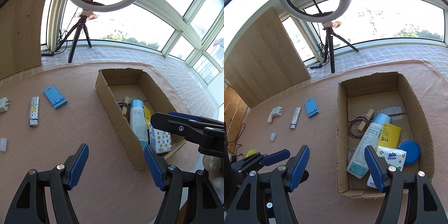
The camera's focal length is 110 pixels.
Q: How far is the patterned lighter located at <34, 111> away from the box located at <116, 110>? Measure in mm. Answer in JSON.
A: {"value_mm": 191}
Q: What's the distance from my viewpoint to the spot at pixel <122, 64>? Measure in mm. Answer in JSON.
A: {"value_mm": 431}
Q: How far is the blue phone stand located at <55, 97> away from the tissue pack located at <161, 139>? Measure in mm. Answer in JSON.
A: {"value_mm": 274}
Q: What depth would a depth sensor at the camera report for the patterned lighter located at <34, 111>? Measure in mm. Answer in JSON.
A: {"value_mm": 199}
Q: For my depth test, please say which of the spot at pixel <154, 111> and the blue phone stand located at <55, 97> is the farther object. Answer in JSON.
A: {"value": "spot at pixel <154, 111>"}
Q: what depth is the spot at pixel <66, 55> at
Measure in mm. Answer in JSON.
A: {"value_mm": 371}
